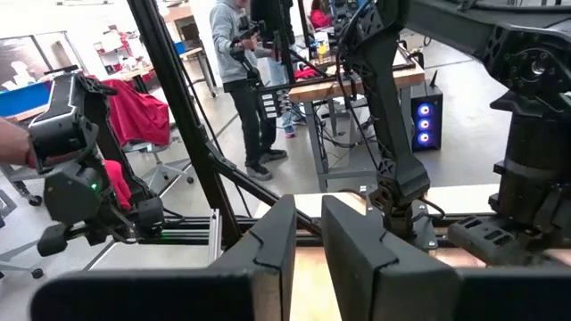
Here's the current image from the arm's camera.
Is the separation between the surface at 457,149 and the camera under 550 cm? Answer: Yes.
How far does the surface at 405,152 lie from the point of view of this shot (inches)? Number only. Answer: 18.6
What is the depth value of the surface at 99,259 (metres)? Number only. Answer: 2.140
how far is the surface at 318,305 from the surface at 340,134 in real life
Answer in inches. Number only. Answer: 92.1
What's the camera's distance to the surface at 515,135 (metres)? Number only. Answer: 0.281
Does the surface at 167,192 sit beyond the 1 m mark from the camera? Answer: Yes.
